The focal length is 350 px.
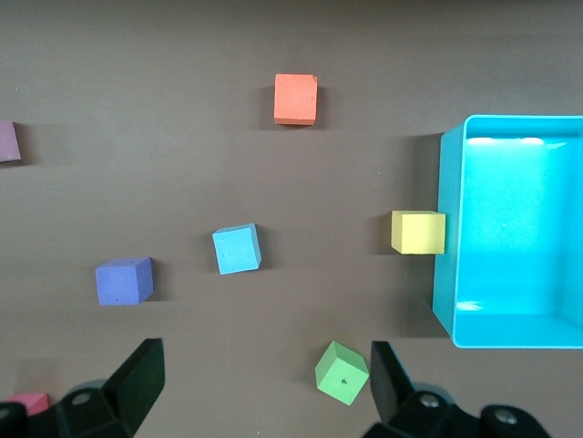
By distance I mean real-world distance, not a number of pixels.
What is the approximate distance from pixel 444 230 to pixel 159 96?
48.7 centimetres

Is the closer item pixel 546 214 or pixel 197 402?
pixel 546 214

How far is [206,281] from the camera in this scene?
591 millimetres

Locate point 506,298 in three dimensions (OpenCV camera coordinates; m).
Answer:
(0.357, 0.131, 0.586)

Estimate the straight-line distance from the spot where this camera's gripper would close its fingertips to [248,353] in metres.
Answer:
0.48

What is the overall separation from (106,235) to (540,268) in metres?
0.72

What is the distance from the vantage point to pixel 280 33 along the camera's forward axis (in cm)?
54.6

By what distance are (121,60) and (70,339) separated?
0.48 meters

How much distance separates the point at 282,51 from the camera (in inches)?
21.61

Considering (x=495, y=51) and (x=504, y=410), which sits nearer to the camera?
(x=504, y=410)

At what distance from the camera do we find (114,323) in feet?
1.97

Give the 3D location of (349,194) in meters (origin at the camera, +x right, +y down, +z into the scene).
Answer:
(0.090, -0.042, 0.573)

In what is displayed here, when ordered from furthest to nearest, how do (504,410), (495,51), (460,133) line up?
(495,51), (460,133), (504,410)

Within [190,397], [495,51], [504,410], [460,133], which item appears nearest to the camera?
[504,410]

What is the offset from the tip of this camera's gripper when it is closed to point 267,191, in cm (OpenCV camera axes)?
(-3.2, -10.7, 41.0)

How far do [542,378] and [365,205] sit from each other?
1.423 feet

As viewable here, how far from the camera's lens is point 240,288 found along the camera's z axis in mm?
592

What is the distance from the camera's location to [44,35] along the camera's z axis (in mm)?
549

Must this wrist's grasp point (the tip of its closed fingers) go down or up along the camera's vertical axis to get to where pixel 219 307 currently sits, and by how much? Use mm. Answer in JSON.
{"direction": "down", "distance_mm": 88}

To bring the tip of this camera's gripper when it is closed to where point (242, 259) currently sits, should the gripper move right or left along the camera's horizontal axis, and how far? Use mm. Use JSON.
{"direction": "left", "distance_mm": 65}

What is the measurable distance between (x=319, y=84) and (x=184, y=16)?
0.769 feet

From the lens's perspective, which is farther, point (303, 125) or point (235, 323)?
point (235, 323)

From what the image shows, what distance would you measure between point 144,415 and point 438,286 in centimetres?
51.7

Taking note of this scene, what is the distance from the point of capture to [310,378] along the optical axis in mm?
609

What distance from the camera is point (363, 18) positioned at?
21.38 inches

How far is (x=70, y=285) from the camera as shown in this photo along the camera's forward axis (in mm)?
594

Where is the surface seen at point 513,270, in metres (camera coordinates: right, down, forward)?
(0.364, 0.083, 0.580)
